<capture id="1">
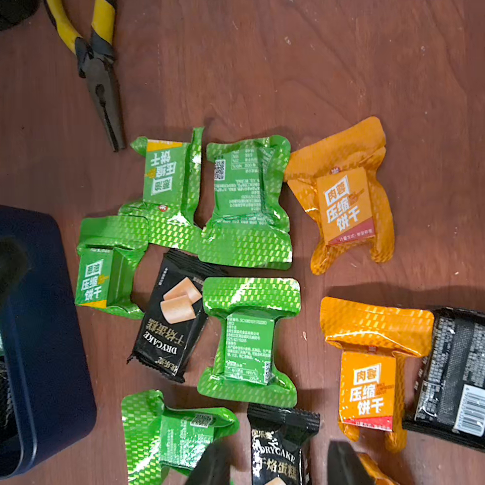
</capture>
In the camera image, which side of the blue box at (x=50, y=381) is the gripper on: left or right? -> right
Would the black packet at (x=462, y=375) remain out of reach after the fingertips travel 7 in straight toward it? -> no
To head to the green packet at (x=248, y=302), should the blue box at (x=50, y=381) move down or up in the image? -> up
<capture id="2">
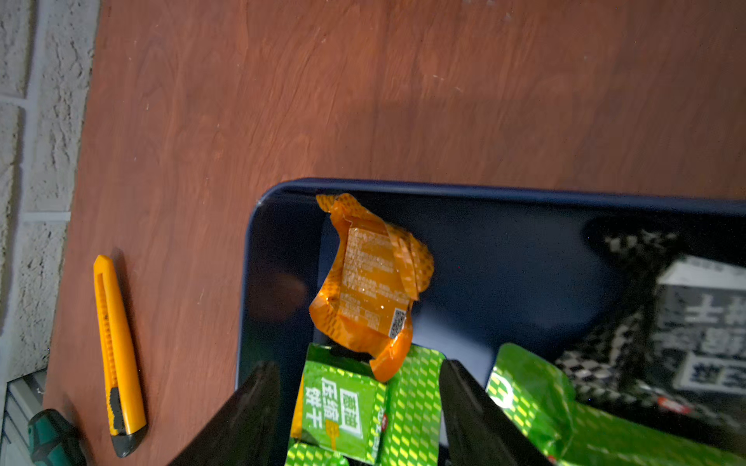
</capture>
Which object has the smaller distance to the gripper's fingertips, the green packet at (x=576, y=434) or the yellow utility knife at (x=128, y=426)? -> the green packet
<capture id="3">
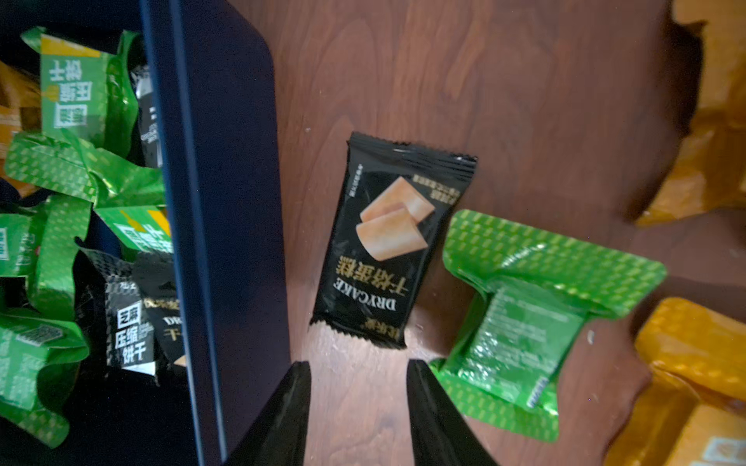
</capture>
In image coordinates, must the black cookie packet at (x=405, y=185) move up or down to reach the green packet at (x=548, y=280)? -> down
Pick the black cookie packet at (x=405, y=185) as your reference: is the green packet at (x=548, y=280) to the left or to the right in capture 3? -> right
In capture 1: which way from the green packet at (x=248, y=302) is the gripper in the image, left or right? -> right
